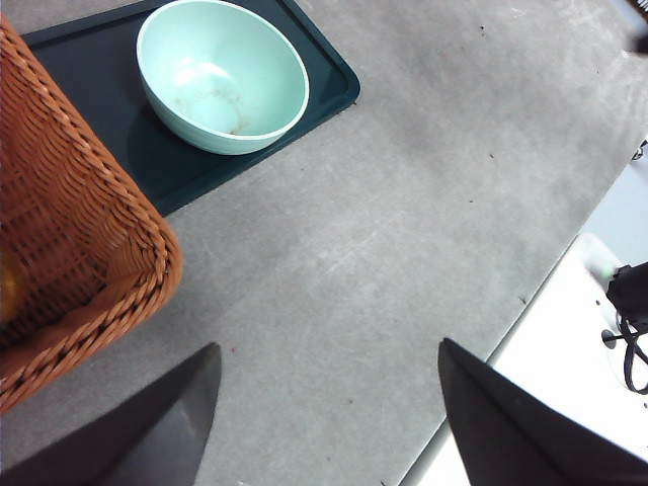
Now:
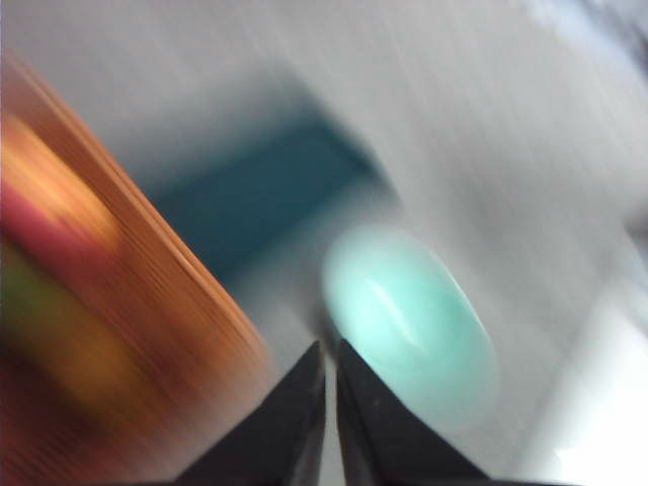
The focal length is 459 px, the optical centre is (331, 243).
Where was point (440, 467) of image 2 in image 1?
on the gripper
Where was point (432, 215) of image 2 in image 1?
[397, 119]
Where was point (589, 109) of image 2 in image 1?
[570, 19]
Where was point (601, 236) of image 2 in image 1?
[564, 161]
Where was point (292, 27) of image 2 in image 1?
out of view
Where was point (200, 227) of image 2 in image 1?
[112, 102]
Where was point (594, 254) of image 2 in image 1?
[555, 180]
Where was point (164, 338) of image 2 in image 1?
[60, 243]
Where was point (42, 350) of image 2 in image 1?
out of view
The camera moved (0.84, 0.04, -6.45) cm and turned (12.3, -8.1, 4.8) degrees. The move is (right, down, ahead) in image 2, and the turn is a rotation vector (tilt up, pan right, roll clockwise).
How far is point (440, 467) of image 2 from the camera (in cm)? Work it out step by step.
In image 1: it moves with the camera, so can't triangulate
Estimated depth ≈ 6.9 cm
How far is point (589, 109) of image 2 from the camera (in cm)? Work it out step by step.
In image 1: (570, 19)
Lens distortion: small
Without the rotation = (570, 19) rotated by (-12.3, 8.1, -4.8) degrees = (618, 97)
Shift in x = 618 - 589 = 29 px
Pixels from centre = 618 - 331 = 287 px
Depth = (focal length · move right - pixels from centre · move ahead) / shift = (459 · 0.84 - 287 · (-6.45)) / 29 = (385.56 - (-1851.15)) / 29 = 2236.71 / 29 = 77.1 cm
